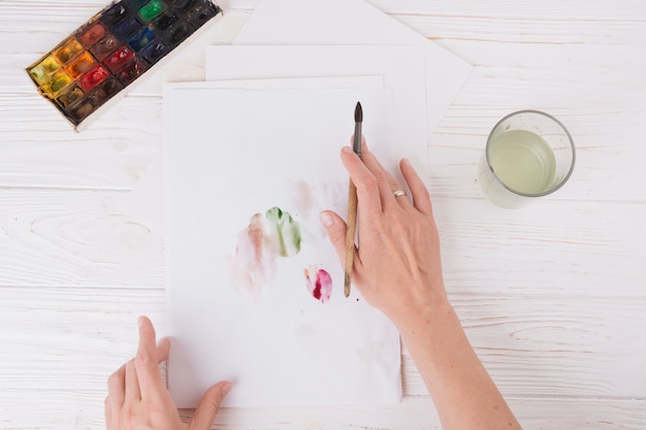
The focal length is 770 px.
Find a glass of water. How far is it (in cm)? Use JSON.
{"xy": [526, 158], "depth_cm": 69.5}
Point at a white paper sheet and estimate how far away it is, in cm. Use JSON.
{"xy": [207, 236], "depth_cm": 70.2}
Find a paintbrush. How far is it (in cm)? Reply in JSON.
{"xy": [352, 199], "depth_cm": 67.4}
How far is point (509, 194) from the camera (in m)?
0.681
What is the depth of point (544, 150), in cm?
69.2
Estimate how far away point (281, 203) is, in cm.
70.5
